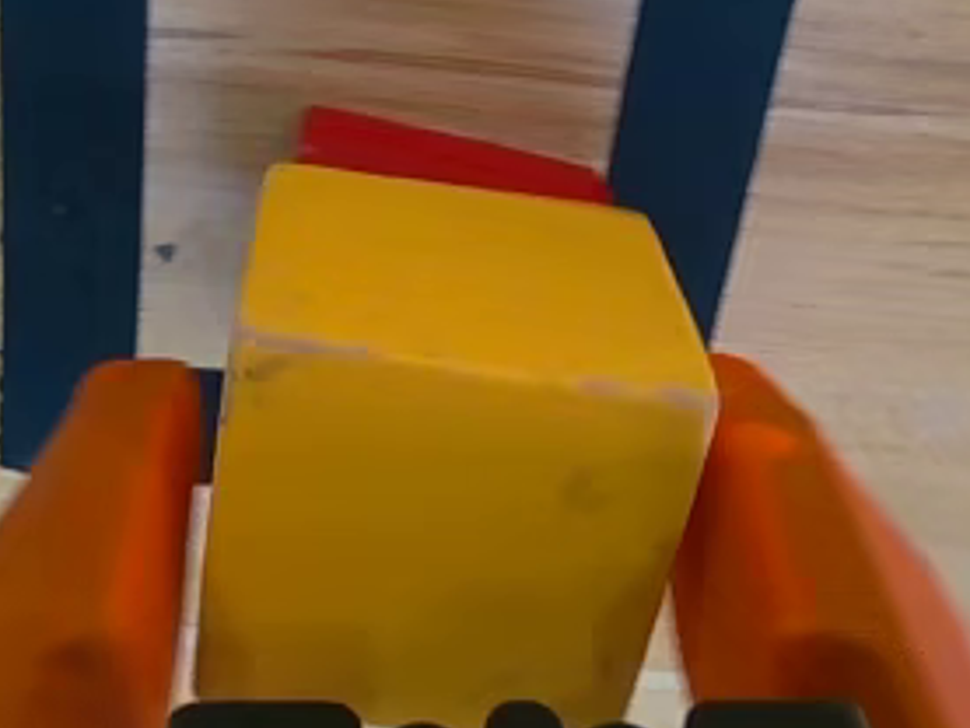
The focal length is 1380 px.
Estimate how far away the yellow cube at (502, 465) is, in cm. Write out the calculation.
True size ≈ 4.2 cm
Edge pixels: (220, 421), (691, 496)
Size in pixels = √((691 - 220)² + (496 - 421)²) = 477 px
Distance = focal length · true size / size in pixels = 1380 · 4.2 / 477 = 12.2 cm
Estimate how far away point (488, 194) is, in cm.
14.7
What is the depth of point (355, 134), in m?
0.181
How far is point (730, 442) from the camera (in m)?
0.129
